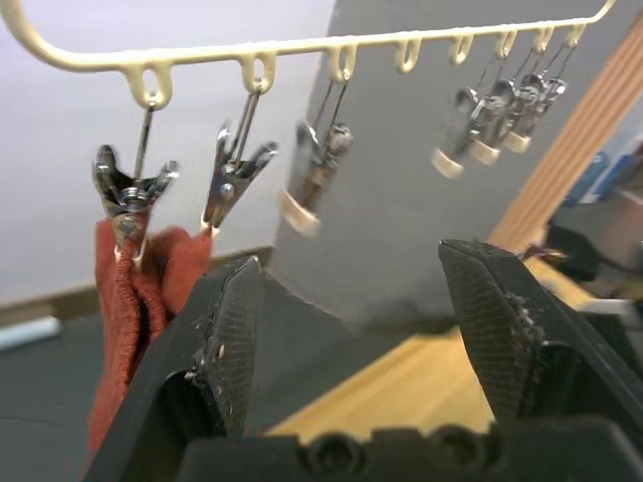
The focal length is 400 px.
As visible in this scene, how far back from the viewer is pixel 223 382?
0.07 meters

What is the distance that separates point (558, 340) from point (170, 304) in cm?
11.5

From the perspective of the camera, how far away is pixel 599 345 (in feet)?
0.21

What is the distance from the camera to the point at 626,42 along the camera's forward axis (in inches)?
15.34

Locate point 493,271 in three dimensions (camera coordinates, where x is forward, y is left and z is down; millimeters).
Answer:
(78, -33, 7)

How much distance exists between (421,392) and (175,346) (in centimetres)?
32.5

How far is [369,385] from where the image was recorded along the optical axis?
341 millimetres

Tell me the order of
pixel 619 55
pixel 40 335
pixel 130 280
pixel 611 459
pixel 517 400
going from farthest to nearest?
pixel 40 335 > pixel 619 55 > pixel 130 280 > pixel 517 400 > pixel 611 459

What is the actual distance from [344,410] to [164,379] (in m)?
0.28

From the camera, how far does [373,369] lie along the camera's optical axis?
0.36 meters

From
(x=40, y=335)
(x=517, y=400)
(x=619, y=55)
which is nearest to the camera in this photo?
(x=517, y=400)

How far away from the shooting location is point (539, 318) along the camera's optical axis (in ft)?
0.22

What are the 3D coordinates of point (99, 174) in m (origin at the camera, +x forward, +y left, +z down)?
(0.092, 0.053, -0.015)

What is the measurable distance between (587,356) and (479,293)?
23mm

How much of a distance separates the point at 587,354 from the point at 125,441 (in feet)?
0.24

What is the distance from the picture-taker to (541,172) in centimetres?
46.5

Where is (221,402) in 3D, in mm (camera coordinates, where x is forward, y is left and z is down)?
(67, 18, 28)

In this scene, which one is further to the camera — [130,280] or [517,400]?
[130,280]

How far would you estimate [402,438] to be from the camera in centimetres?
5.4

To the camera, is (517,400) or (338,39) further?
(338,39)

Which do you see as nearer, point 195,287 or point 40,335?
point 195,287

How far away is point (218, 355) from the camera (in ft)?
0.23

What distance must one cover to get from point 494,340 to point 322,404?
0.27 meters
